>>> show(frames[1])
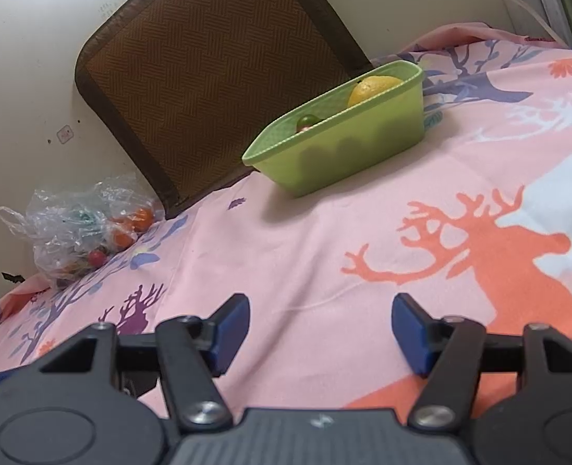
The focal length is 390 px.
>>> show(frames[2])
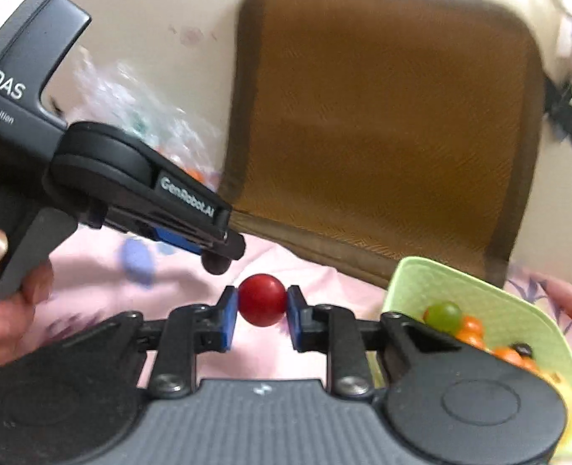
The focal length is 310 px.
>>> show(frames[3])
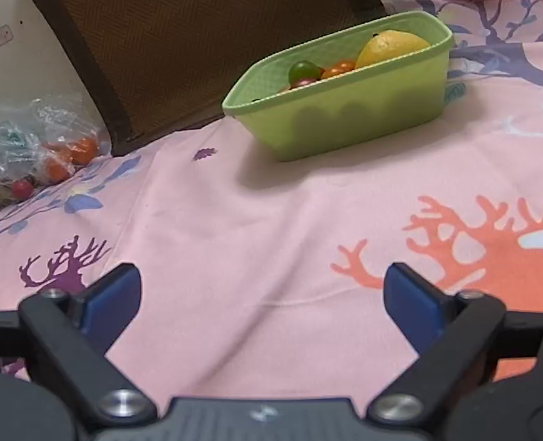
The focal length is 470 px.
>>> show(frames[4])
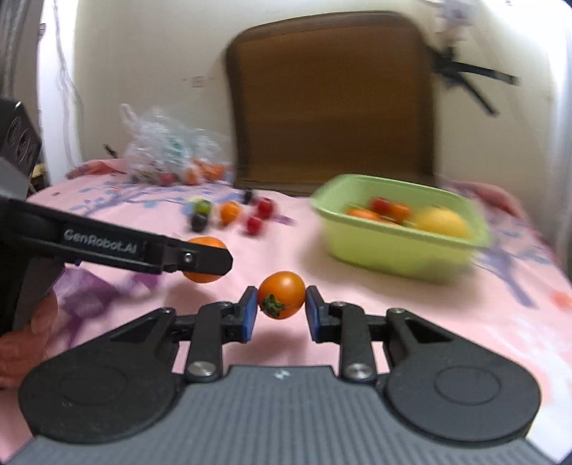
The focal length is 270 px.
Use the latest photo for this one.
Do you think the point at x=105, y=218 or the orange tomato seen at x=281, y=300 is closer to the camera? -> orange tomato seen at x=281, y=300
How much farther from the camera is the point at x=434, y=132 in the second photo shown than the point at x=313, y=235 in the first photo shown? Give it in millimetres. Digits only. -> 46
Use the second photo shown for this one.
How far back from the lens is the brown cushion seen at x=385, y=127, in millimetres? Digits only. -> 316
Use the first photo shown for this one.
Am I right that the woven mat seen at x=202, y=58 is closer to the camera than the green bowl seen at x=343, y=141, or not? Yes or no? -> No.
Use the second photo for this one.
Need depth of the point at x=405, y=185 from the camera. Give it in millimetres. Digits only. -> 330
